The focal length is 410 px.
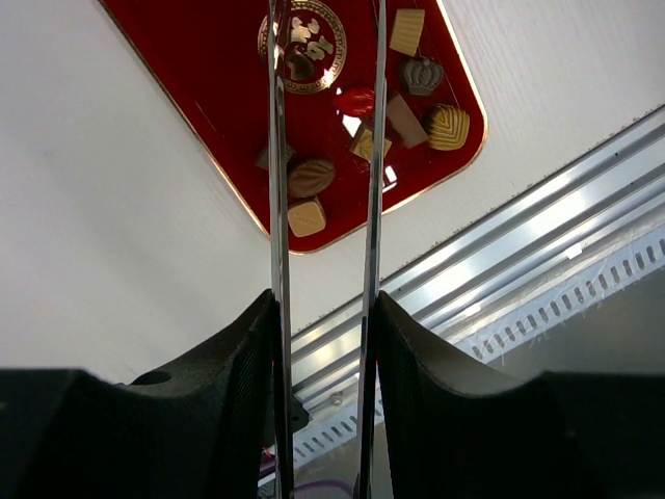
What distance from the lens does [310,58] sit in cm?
25.6

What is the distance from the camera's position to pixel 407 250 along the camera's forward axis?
318 millimetres

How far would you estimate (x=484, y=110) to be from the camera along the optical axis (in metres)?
0.26

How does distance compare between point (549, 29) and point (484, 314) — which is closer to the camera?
point (549, 29)

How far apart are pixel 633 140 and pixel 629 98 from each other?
0.03 m

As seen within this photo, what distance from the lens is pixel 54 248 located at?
299mm

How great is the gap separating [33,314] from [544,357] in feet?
1.43

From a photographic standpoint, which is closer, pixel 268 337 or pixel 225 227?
pixel 268 337

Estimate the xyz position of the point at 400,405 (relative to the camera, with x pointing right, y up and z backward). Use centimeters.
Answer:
(1.5, -3.4, -8.9)

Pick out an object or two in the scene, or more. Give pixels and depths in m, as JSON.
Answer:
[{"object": "red tray", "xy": [223, 83], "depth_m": 0.259}, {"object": "chocolate", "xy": [311, 177], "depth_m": 0.268}]

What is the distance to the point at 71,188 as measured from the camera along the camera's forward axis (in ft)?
0.93

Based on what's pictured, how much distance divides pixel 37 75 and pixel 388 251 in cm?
26.0

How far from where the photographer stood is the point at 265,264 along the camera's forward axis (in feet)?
1.03

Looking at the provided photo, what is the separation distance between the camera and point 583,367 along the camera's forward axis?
380mm

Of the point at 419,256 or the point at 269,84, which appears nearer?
the point at 269,84

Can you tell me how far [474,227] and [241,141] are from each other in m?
0.18

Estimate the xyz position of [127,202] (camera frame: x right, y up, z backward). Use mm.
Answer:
(-147, 35, -288)

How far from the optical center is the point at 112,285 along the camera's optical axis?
0.32 meters
